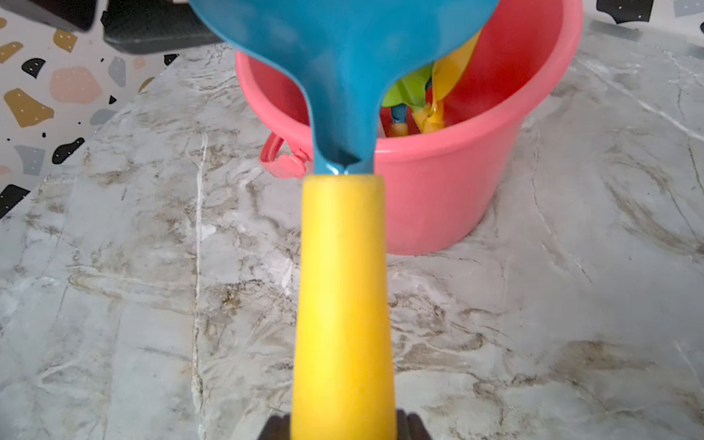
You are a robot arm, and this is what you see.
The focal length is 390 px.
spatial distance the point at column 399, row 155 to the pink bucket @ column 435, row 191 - 6.1cm
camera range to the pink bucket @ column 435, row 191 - 25.0cm
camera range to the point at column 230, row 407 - 32.7cm
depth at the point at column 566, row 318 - 31.1cm
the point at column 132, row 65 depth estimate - 58.2cm
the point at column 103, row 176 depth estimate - 48.5cm
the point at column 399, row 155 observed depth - 19.8cm
